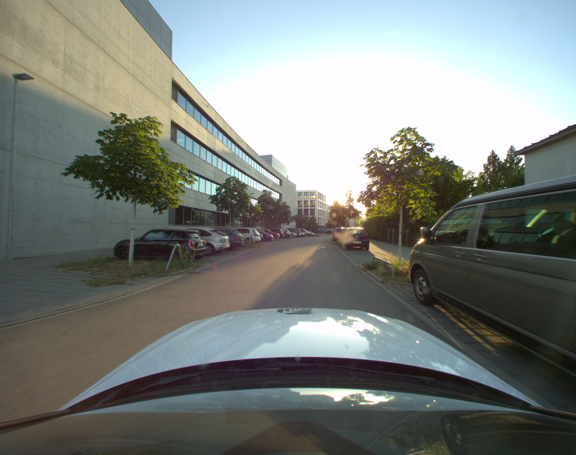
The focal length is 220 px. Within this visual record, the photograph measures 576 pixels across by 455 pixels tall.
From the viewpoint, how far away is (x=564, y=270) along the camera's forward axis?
1.79 meters

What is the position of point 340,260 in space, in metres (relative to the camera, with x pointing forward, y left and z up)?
(9.65, -2.17, -1.51)

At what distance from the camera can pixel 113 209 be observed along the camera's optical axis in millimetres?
12831

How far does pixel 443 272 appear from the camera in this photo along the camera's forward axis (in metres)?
3.50

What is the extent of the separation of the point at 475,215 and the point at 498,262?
27.3 inches

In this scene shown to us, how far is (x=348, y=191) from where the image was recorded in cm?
1858

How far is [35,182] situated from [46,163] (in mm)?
1006

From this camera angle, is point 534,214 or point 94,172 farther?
point 94,172

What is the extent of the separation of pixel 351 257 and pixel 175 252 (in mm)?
7823

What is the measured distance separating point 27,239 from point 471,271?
14708mm

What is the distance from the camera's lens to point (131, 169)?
7443mm

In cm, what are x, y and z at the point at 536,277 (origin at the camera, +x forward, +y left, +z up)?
(205, -232, -48)

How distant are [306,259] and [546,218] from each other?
27.3 feet

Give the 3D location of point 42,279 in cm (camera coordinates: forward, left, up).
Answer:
(577, 667, -140)

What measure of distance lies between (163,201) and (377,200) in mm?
8722

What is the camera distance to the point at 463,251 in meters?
3.03

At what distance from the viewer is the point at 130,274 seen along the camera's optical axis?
665 cm

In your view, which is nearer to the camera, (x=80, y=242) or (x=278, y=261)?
(x=278, y=261)

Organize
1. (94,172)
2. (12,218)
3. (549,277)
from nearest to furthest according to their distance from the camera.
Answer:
(549,277) < (94,172) < (12,218)

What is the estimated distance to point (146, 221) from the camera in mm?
15377

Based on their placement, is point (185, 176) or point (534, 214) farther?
point (185, 176)

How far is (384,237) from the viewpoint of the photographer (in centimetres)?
2063

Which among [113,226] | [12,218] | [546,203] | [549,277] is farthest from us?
[113,226]
